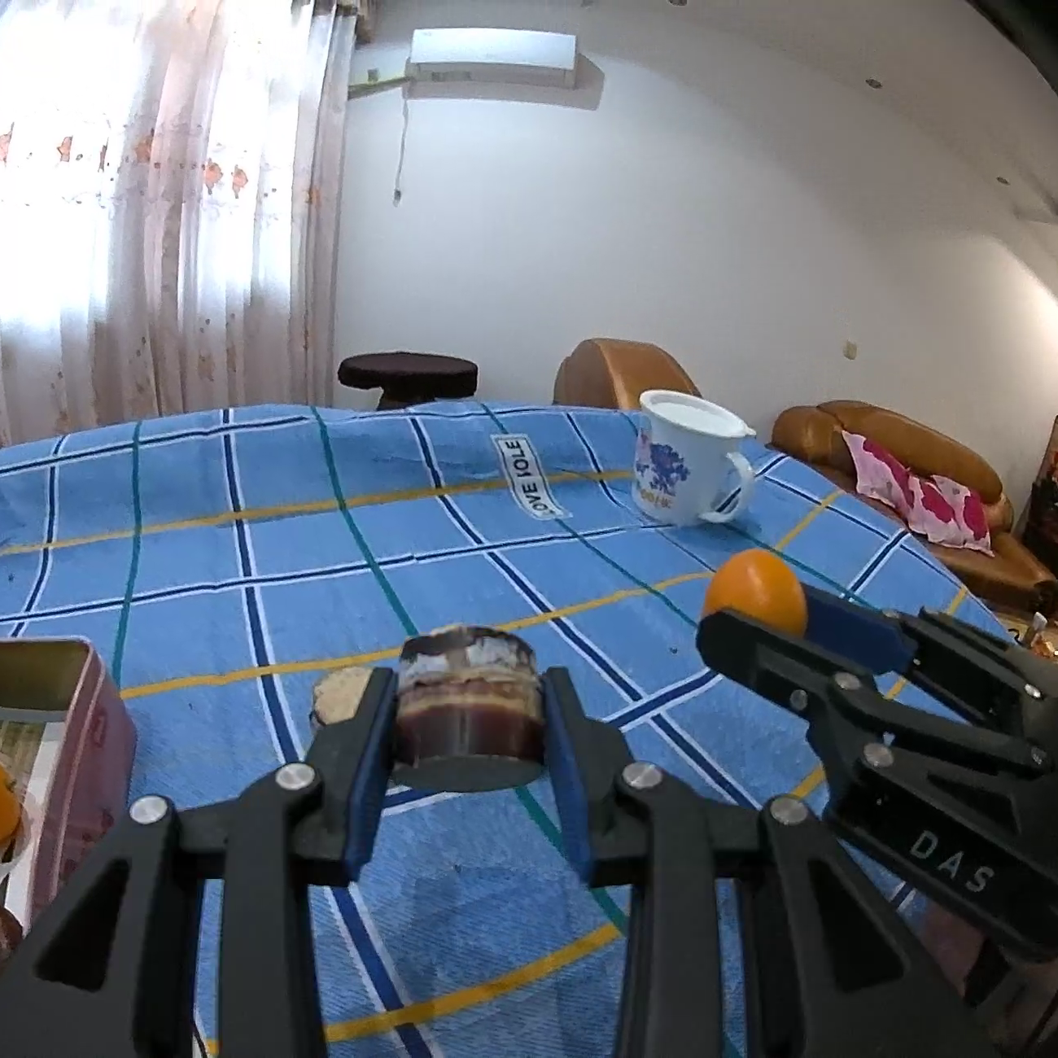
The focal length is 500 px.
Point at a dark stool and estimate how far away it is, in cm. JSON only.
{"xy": [408, 376], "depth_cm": 191.4}
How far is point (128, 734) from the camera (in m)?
0.16
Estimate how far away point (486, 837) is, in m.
0.16
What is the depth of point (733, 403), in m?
2.29
